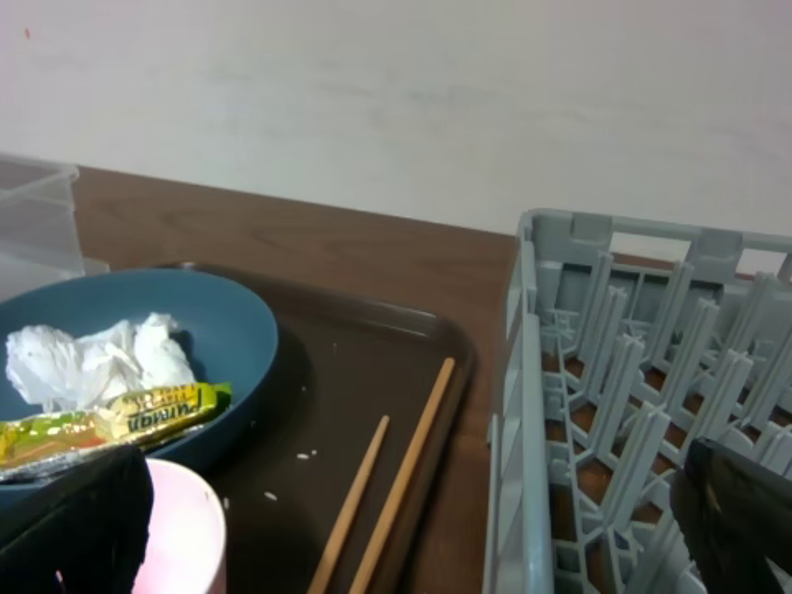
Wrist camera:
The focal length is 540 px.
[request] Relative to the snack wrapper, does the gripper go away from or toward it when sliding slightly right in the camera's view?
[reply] away from
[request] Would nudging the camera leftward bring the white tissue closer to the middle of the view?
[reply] yes
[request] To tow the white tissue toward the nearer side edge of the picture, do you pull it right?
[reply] no
